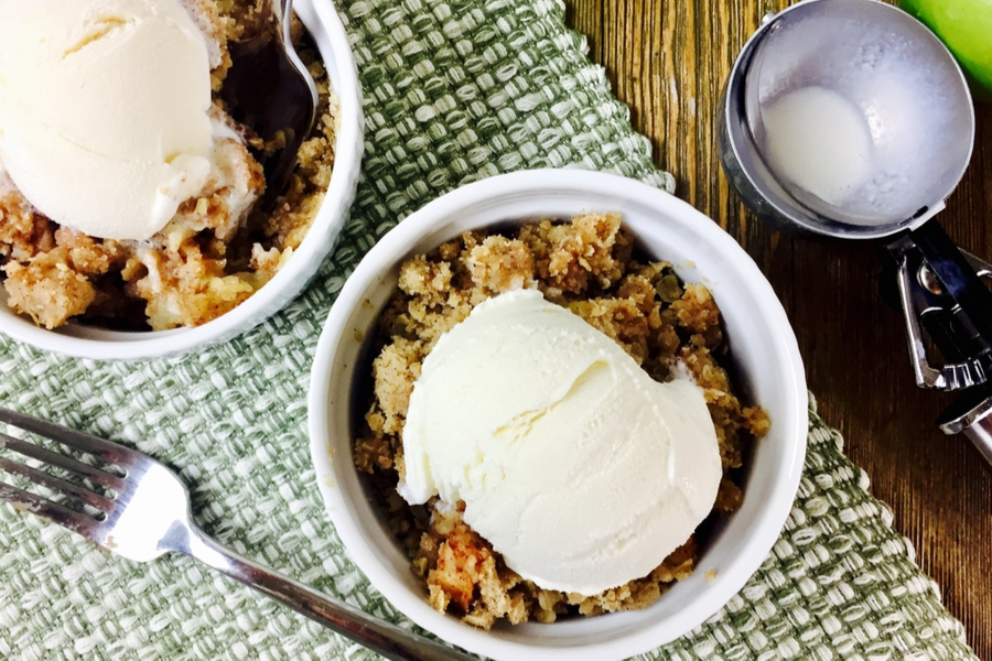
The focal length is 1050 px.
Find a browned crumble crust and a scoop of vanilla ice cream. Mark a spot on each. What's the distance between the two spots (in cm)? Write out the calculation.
Browned crumble crust: at (602, 303), depth ~ 22.4 cm
Scoop of vanilla ice cream: at (558, 446), depth ~ 20.6 cm
Difference across the image ~ 3.0 cm
Depth difference = 22.4 - 20.6 = 1.8 cm
Straight-line distance = sqrt(difference across the image**2 + depth difference**2) = sqrt(3.0**2 + 1.8**2) = 3.5 cm
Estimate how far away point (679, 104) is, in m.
0.270
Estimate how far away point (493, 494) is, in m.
0.211
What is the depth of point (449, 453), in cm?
21.3
